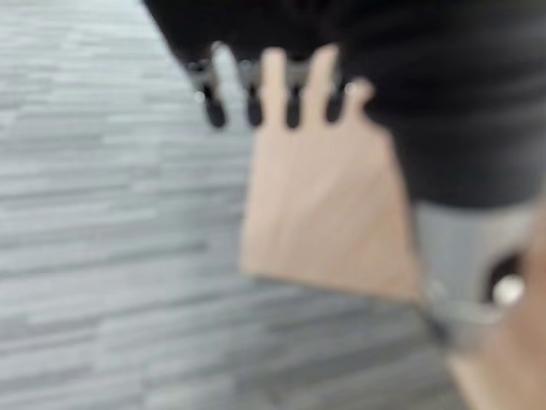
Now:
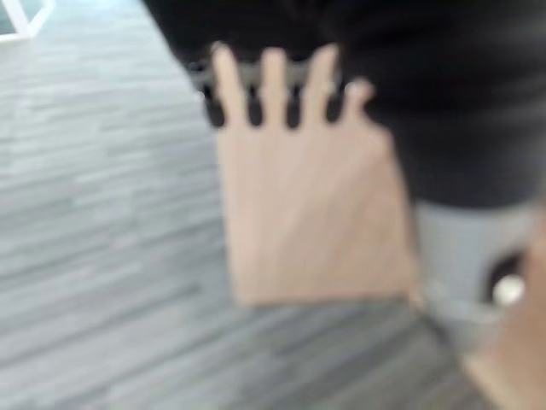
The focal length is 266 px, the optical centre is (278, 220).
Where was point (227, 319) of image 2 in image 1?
[227, 283]
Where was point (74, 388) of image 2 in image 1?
[65, 314]
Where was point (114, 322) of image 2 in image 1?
[117, 261]
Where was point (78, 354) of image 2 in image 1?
[75, 282]
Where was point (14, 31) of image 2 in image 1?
out of view
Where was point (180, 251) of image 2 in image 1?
[195, 208]
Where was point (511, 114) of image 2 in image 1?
on the gripper
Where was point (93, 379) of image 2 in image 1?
[85, 310]
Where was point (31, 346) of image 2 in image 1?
[33, 265]
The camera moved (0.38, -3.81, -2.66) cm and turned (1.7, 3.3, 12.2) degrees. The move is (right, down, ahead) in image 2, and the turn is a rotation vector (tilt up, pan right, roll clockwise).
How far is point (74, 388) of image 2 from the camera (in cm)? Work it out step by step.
Match in image 1: (65, 314)
Lens distortion: small
Without the rotation = (65, 314) rotated by (-1.7, -3.3, -12.2) degrees = (63, 375)
Parallax in y = 375 - 388 = -13 px
Pixels from centre = 375 - 220 = 155 px
Depth = (focal length * move down - pixels from centre * move ahead) / parallax = (266 * (-3.81) - 155 * (-2.66)) / (-13) = (-1013.46 - (-412.3)) / (-13) = -601.16 / (-13) = 46.2 cm
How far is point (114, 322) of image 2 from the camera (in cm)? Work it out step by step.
Match in image 1: (117, 261)
Lens distortion: small
Without the rotation = (117, 261) rotated by (-1.7, -3.3, -12.2) degrees = (108, 307)
Parallax in y = 307 - 322 = -15 px
Pixels from centre = 307 - 220 = 87 px
Depth = (focal length * move down - pixels from centre * move ahead) / parallax = (266 * (-3.81) - 87 * (-2.66)) / (-15) = (-1013.46 - (-231.42)) / (-15) = -782.04 / (-15) = 52.1 cm
